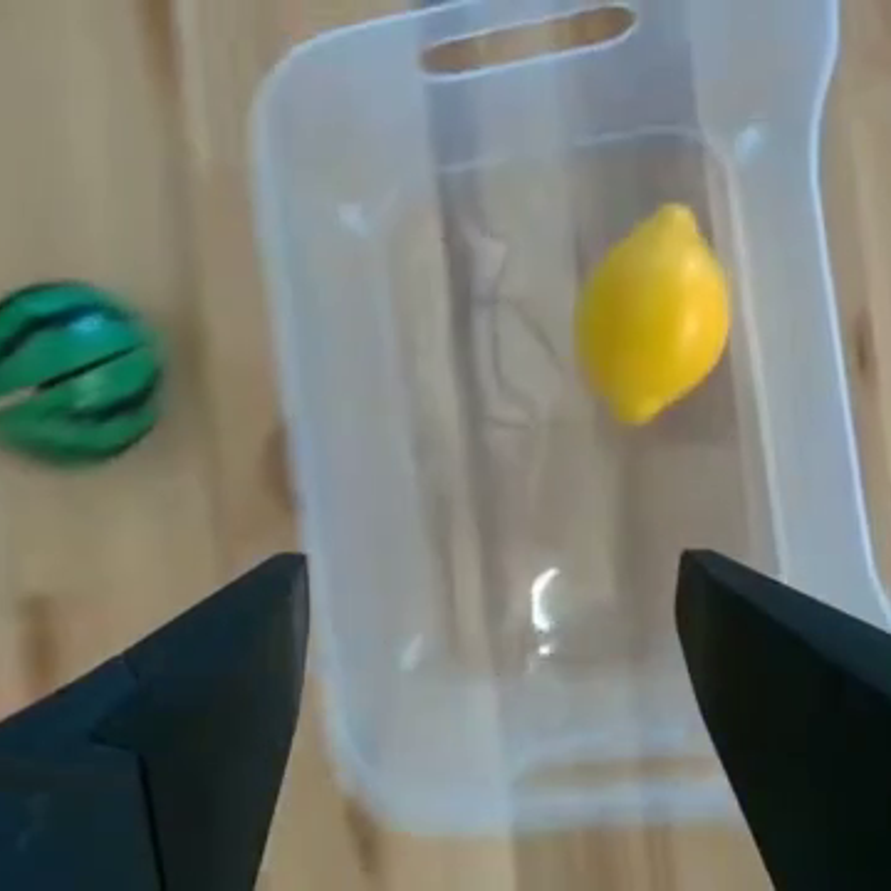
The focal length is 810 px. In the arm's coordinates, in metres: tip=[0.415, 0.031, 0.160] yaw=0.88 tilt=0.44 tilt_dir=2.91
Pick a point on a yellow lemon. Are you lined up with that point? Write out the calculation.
Yellow lemon: at (654, 298)
Spot straight below the gripper: (550, 520)
Offset right in the image: about 0.032 m
Offset up in the image: about 0.067 m
Image right, in the arm's axes = (cos(yaw), sin(yaw)) = (cos(0.88), sin(0.88)) = (0.637, 0.771)
Image up, in the arm's axes = (-sin(yaw), cos(yaw)) = (-0.771, 0.637)
Move = offset right * image right + offset up * image up = 0.032 * (0.637, 0.771) + 0.067 * (-0.771, 0.637) = (-0.031, 0.067) m
New position = tip + move = (0.415, 0.031) + (-0.031, 0.067) = (0.384, 0.098) m
Distance to move = sqrt((-0.031)^2 + 0.067^2) = 0.074 m
Lined up (within 0.02 m)? 0.074 >= 0.02, so no
